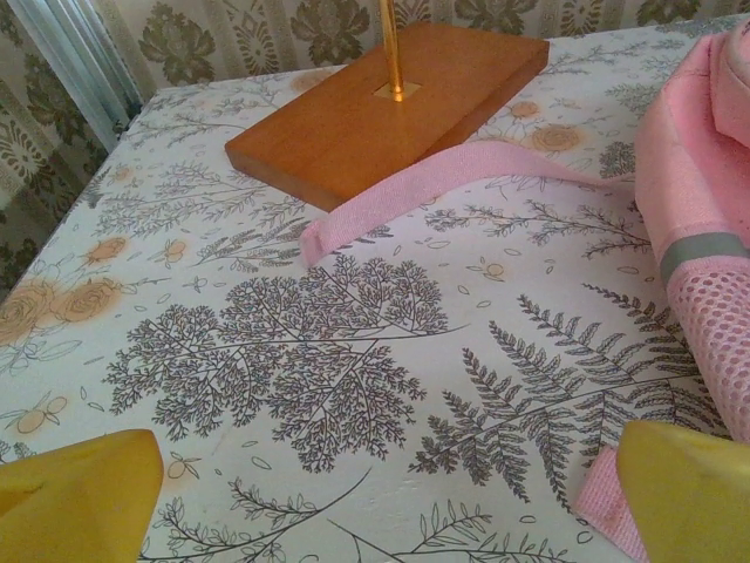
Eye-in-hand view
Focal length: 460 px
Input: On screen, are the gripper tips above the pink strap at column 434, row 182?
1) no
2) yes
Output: 1) no
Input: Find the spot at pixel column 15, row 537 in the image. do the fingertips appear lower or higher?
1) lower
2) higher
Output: 2) higher
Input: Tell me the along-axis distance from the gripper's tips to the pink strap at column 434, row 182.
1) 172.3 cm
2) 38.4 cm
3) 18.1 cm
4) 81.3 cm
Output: 3) 18.1 cm
